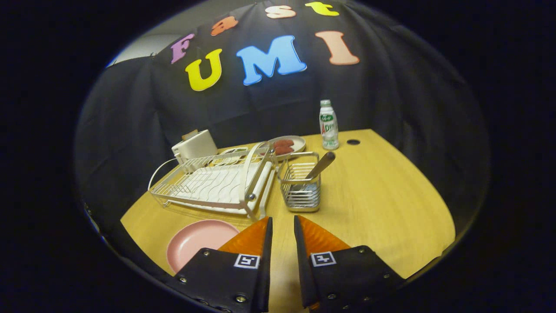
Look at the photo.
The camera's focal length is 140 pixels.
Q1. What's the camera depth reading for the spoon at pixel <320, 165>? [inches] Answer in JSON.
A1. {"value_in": 7.0}

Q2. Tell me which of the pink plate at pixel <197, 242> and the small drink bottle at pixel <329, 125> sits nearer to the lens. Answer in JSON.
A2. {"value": "pink plate"}

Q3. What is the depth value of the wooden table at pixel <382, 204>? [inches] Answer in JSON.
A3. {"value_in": 8.2}

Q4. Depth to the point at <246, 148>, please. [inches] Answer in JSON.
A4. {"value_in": 26.7}

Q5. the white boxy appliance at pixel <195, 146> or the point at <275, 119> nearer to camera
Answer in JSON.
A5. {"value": "white boxy appliance at pixel <195, 146>"}

